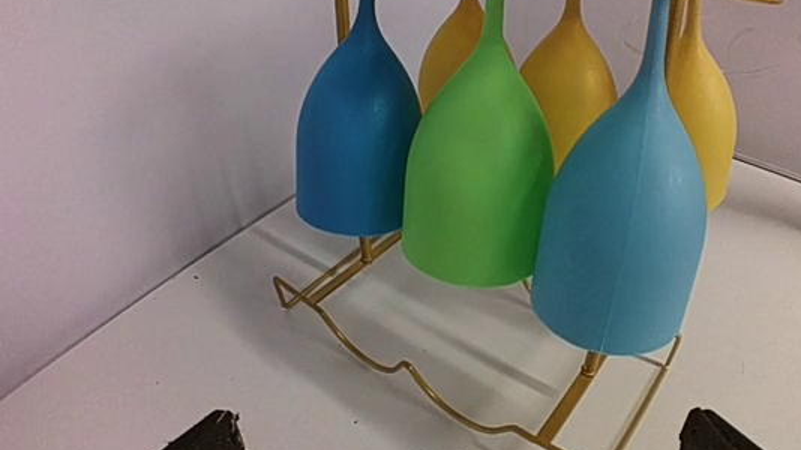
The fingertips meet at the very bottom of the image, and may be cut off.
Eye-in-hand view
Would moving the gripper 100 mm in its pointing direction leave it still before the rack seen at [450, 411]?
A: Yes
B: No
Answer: A
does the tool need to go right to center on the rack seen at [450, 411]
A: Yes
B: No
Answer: B
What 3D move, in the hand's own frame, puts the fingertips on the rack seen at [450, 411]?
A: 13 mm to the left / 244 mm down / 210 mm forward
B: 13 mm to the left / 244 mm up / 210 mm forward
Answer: A
